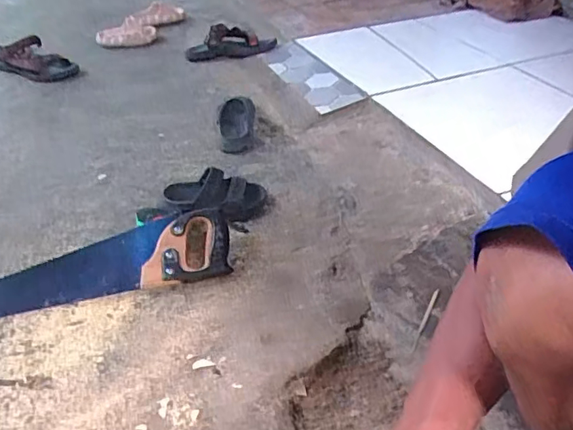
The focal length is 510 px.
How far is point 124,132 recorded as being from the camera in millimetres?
1114

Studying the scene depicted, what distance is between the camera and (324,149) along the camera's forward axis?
3.483 feet

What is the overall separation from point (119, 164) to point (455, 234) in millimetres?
657

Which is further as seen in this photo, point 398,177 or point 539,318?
point 398,177

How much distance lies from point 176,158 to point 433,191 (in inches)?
20.23

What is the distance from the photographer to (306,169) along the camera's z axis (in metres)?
1.011

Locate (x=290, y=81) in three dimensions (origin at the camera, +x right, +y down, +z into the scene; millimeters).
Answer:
(10, -324, 1227)

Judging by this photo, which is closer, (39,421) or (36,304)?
(39,421)

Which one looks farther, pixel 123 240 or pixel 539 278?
pixel 123 240

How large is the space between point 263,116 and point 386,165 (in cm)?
32.1

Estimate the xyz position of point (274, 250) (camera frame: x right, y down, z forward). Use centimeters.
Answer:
(-2.0, 5.8, 83.0)

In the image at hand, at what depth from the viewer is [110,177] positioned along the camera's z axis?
3.246ft

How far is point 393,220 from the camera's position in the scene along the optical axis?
0.871 metres

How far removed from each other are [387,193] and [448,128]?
1.545 ft

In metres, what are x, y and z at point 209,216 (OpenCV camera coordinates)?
(-0.125, 0.003, 0.817)

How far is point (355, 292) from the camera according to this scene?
2.480 feet

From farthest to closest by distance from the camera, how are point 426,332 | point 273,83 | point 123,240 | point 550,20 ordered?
1. point 550,20
2. point 273,83
3. point 123,240
4. point 426,332

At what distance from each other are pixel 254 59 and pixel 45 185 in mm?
636

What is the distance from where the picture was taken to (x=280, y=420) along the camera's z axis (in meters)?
0.609

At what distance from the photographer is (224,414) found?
614 mm

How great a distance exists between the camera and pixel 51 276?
0.749m

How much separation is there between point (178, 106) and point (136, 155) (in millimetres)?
213

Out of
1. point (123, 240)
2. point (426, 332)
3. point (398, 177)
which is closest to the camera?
point (426, 332)
